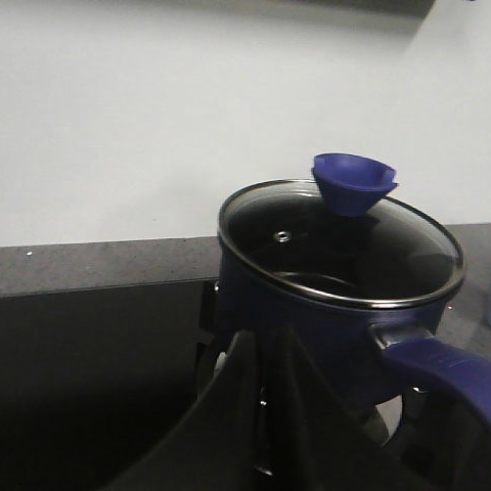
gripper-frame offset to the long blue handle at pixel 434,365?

7.9 cm to the right, 7.2 cm down, 9.9 cm forward.

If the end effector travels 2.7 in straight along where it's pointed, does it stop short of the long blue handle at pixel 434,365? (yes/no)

Yes.

